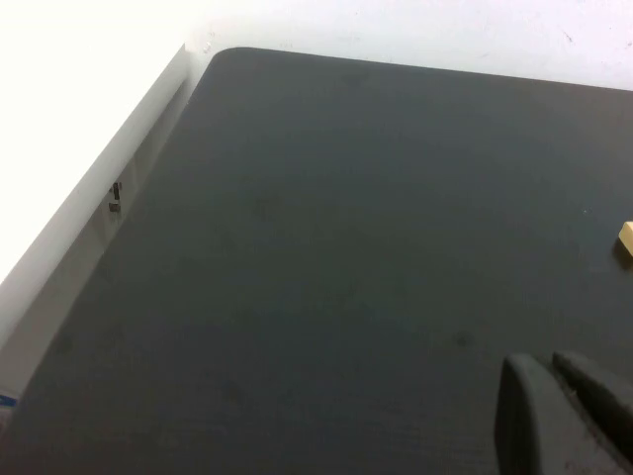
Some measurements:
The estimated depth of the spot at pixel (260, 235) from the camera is thirty-seven centimetres.
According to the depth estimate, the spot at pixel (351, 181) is forty-two centimetres from the camera.
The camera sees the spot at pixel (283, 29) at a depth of fifty-eight centimetres.
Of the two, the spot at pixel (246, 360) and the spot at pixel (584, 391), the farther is the spot at pixel (246, 360).
